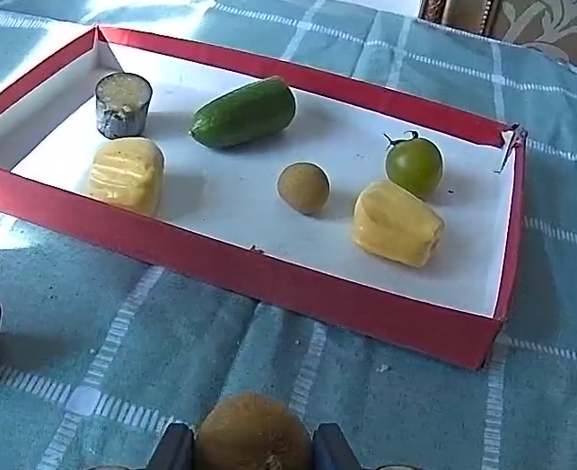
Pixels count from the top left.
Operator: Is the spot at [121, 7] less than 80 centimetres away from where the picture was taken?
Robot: Yes
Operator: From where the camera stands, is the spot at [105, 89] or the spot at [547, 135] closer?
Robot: spot at [105, 89]
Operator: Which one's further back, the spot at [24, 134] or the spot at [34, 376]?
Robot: spot at [24, 134]
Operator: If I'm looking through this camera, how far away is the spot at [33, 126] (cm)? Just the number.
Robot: 41.1
